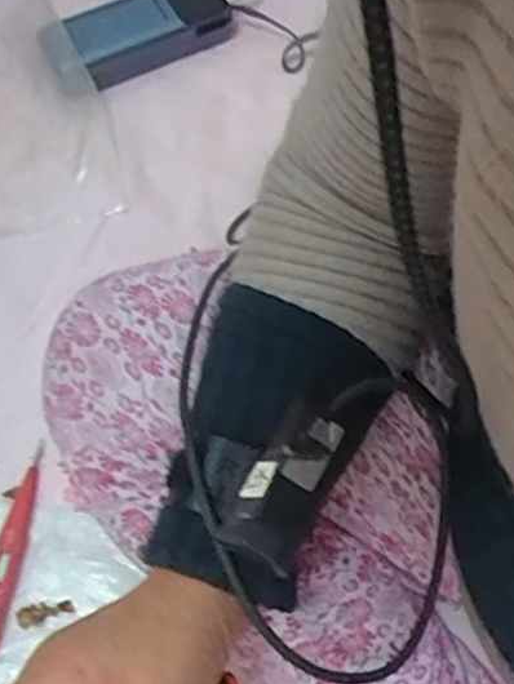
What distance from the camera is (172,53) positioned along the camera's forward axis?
0.632 meters

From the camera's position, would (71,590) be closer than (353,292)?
No

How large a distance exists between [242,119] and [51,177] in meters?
0.163

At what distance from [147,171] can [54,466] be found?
0.788 ft

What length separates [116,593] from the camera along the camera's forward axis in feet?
1.609

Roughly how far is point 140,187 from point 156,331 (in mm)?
216

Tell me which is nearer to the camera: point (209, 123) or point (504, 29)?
point (504, 29)

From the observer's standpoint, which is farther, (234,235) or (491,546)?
(234,235)

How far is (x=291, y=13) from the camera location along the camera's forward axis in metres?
0.713

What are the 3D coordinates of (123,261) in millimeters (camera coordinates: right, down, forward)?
(-101, -62, 579)

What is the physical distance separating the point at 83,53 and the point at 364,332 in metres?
0.387

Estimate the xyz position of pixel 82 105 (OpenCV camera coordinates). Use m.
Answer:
(-0.141, -0.191, 0.609)

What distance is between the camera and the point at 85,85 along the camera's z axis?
61.4cm

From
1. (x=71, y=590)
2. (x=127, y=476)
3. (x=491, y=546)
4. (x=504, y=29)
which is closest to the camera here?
(x=504, y=29)

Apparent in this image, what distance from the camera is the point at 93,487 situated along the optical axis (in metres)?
0.411

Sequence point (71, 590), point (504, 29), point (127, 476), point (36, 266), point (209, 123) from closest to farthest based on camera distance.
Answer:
1. point (504, 29)
2. point (127, 476)
3. point (71, 590)
4. point (36, 266)
5. point (209, 123)

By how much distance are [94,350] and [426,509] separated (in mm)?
200

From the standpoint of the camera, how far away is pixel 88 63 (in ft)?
2.007

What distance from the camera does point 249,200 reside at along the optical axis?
0.606 meters

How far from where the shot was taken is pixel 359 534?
0.420 metres

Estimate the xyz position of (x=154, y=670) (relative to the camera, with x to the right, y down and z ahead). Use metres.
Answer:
(-0.040, 0.128, 0.304)

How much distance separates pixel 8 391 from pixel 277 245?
258 millimetres

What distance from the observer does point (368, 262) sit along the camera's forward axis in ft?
1.186
